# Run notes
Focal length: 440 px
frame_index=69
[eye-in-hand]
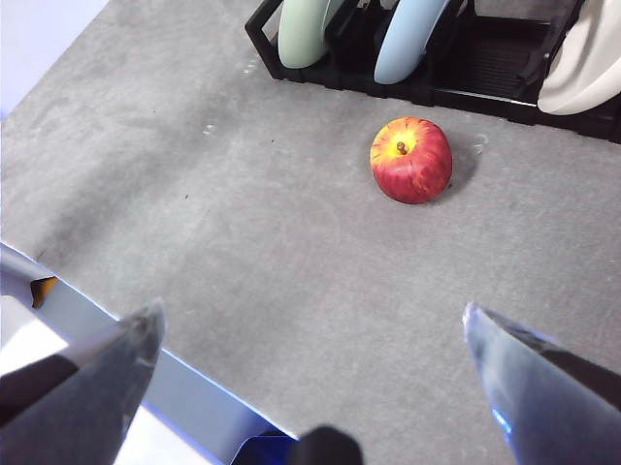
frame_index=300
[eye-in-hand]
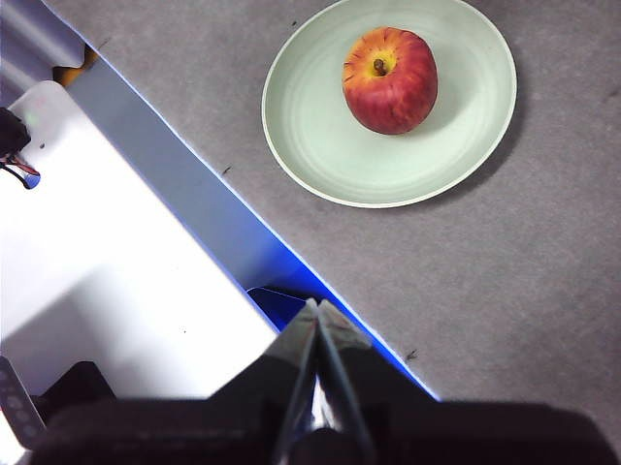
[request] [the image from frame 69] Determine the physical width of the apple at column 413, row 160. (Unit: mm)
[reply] 70
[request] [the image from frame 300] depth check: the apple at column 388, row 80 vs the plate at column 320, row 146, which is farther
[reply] plate
